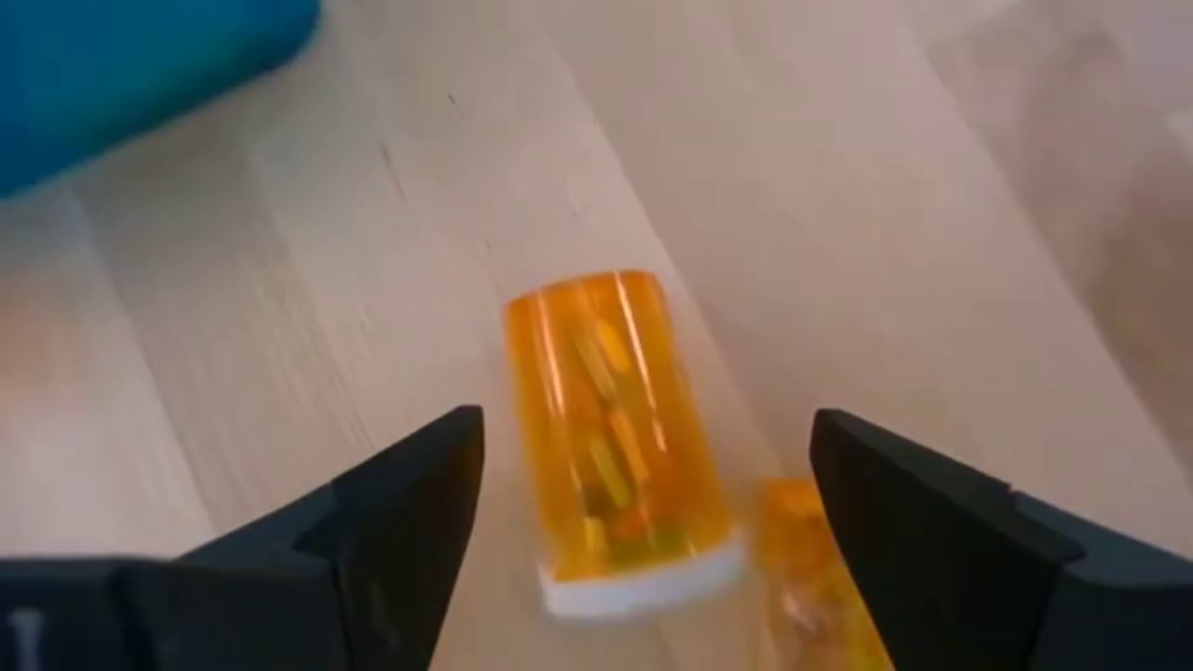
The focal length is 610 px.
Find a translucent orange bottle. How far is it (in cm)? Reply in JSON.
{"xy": [644, 543], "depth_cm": 11.7}
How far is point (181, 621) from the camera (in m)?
0.04
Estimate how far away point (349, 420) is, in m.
0.16
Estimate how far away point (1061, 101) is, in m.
0.17
